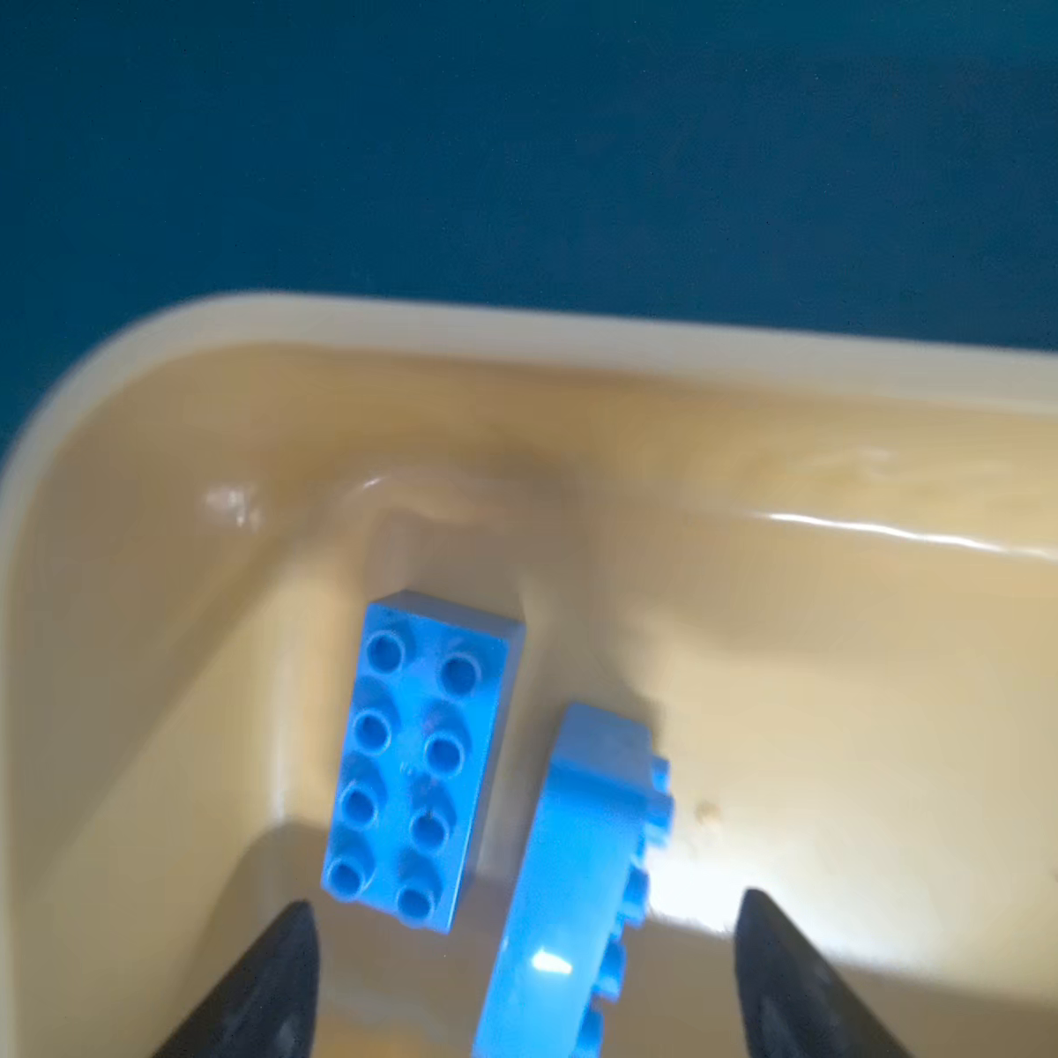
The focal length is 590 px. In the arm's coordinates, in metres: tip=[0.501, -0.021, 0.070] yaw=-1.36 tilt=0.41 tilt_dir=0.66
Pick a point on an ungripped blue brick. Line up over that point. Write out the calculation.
Ungripped blue brick: pixel (564, 870)
Spot straight below the gripper: (529, 868)
Offset right in the image ≈ 0.006 m
Offset up in the image ≈ 0.000 m
Image right, in the arm's axes = (cos(yaw), sin(yaw)) = (cos(-1.36), sin(-1.36)) = (0.209, -0.978)
Image up, in the arm's axes = (-sin(yaw), cos(yaw)) = (0.978, 0.209)
Move = offset right × image right + offset up × image up = 0.006 × (0.209, -0.978) + 0.000 × (0.978, 0.209) = (0.001, -0.006) m
Target = tip + move = (0.501, -0.021) + (0.001, -0.006) = (0.502, -0.027) m
Distance to move = √(0.001² + (-0.006)²) = 0.006 m
Lined up before the move (within 0.02 m)? 0.006 < 0.02, so yes
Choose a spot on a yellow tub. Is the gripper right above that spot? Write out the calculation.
Yellow tub: pixel (968, 385)
Spot straight below the gripper: (529, 868)
Offset right in the image ≈ 0.053 m
Offset up in the image ≈ 0.072 m
Image right, in the arm's axes = (cos(yaw), sin(yaw)) = (cos(-1.36), sin(-1.36)) = (0.209, -0.978)
Image up, in the arm's axes = (-sin(yaw), cos(yaw)) = (0.978, 0.209)
Move = offset right × image right + offset up × image up = 0.053 × (0.209, -0.978) + 0.072 × (0.978, 0.209) = (0.081, -0.037) m
Target = tip + move = (0.501, -0.021) + (0.081, -0.037) = (0.582, -0.058) m
Distance to move = √(0.081² + (-0.037)²) = 0.089 m
Lined up (within 0.02 m)? 0.089 ≥ 0.02, so no
